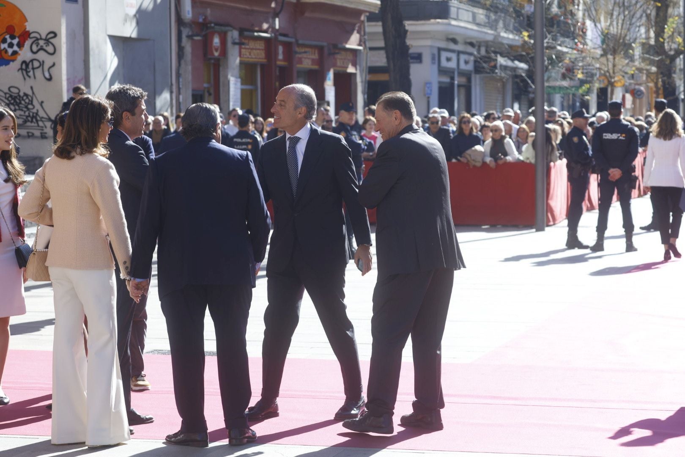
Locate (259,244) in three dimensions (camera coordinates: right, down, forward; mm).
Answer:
(-429, 82, 5906)

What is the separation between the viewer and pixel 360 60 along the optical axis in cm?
3406

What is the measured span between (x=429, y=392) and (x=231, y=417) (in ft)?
3.59

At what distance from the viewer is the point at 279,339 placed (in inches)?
256

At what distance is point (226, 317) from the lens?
5824 millimetres

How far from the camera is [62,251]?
5801 millimetres

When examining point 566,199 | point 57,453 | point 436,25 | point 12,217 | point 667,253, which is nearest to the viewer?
point 57,453

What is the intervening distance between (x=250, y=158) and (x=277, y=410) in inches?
63.9

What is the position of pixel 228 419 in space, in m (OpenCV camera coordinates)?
(-0.59, 0.98, 5.86)

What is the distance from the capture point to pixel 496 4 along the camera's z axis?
1590 inches

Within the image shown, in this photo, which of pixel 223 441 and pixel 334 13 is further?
pixel 334 13

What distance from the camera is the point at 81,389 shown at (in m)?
5.94

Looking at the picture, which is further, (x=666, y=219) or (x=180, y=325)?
(x=666, y=219)

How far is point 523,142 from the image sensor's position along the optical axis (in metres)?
20.0

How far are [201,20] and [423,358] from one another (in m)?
20.3

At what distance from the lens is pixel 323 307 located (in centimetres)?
639

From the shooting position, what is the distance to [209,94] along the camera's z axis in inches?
1049

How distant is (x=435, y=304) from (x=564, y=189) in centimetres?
1387

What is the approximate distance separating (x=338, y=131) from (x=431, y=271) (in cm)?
1058

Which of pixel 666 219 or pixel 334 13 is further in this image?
pixel 334 13

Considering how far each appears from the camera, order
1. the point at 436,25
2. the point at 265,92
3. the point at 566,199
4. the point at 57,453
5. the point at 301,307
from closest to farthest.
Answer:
1. the point at 57,453
2. the point at 301,307
3. the point at 566,199
4. the point at 265,92
5. the point at 436,25

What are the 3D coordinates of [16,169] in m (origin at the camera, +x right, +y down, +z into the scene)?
(-1.96, -0.36, 6.86)

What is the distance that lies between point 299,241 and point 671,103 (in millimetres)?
35730
